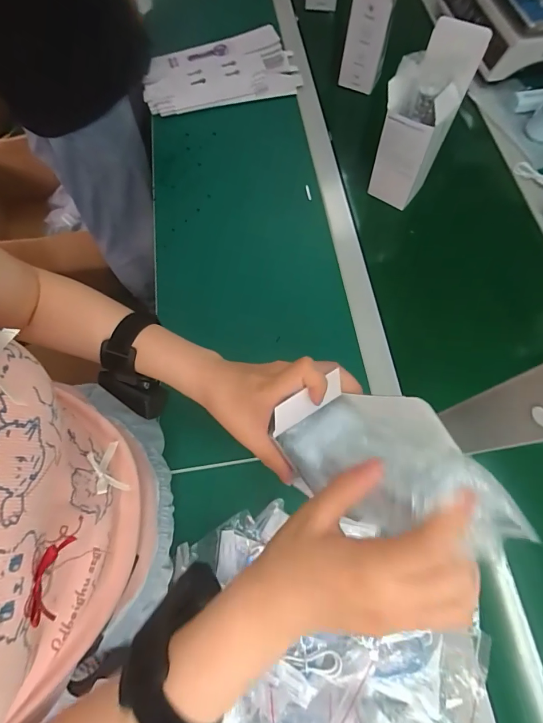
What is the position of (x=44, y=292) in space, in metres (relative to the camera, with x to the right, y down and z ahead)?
(-0.191, -0.060, 0.312)

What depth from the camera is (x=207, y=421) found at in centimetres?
52.1

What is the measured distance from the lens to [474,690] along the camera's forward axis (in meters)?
0.388

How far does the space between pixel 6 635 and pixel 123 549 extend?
0.430 feet

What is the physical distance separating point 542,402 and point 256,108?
749mm

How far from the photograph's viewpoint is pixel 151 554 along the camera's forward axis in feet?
1.200

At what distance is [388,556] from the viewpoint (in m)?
0.194

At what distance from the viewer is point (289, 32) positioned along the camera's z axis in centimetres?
83.8

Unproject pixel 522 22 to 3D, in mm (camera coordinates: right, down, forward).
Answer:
(458, -622, 622)

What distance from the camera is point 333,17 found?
79.9 cm

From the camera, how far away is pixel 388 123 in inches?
19.87

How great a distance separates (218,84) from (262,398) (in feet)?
2.376

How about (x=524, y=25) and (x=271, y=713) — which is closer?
(x=271, y=713)

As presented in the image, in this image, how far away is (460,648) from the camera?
419 mm

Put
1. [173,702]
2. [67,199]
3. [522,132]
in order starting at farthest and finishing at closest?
1. [67,199]
2. [522,132]
3. [173,702]

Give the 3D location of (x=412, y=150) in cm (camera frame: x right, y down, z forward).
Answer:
(20.9, -31.6, 52.4)

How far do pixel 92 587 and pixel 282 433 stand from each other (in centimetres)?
17.0

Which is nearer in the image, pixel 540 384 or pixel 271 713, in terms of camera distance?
pixel 540 384

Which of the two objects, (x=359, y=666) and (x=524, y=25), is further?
(x=524, y=25)

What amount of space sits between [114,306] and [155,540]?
0.225 meters

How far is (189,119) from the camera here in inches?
27.55

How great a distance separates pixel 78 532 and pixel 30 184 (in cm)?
159.6

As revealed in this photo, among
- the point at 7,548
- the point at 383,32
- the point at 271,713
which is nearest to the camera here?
the point at 7,548
